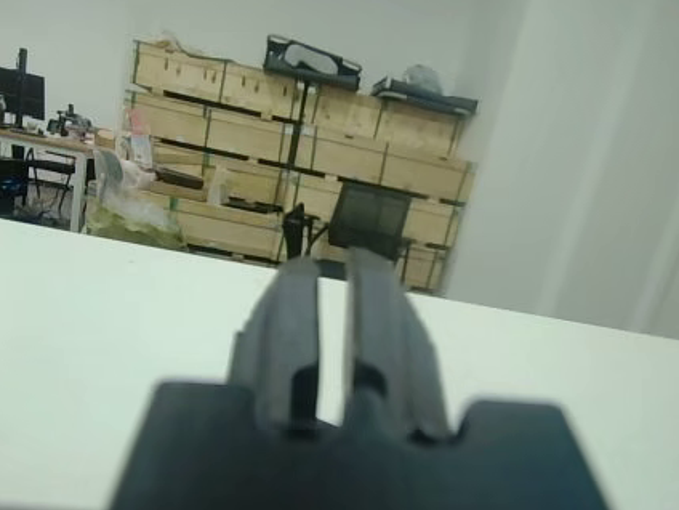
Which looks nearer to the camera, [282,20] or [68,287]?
[68,287]

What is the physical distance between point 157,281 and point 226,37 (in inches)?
136.54

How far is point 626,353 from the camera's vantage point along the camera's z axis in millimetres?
642

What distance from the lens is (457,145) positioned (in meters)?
3.414

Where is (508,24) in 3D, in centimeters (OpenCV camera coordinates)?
(104.9, -142.0, 311.2)

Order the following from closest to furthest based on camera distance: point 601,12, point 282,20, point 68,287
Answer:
point 68,287 < point 601,12 < point 282,20

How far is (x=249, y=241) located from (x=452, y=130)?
1602mm

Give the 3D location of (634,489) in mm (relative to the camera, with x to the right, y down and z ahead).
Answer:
(187, 148, 286)

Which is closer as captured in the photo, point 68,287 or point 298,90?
point 68,287

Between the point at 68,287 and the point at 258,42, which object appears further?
the point at 258,42

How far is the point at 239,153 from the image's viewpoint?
10.818 feet

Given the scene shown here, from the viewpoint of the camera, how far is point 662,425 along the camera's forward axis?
40.7 cm

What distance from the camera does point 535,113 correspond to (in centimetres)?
304.5

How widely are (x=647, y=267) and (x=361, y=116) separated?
7.051 feet

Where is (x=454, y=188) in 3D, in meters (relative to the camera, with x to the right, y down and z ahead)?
(0.781, -0.448, 3.302)

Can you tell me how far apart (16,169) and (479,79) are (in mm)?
3389

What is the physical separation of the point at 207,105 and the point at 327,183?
94.6cm

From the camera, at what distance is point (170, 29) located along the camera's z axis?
355.2 cm

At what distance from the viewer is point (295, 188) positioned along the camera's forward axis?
10.823ft

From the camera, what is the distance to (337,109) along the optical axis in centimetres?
332.2

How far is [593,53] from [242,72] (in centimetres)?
218.4

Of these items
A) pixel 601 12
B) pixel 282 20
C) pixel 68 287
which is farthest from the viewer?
pixel 282 20

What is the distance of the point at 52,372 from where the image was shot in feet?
0.953
